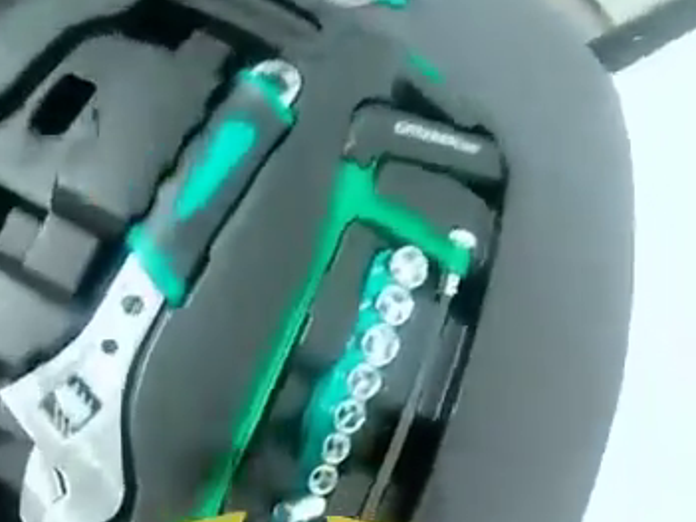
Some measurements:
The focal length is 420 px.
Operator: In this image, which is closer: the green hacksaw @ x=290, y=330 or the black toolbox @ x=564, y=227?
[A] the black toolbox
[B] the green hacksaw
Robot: [B] the green hacksaw
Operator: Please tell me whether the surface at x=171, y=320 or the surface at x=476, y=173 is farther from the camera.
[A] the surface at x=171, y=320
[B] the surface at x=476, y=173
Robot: [B] the surface at x=476, y=173
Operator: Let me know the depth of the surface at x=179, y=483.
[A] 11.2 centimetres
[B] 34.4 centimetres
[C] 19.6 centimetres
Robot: [A] 11.2 centimetres
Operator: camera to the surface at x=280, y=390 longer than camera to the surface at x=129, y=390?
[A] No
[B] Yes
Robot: [B] Yes
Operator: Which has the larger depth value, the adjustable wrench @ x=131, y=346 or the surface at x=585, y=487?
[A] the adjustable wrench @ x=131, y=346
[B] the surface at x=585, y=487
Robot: [B] the surface at x=585, y=487
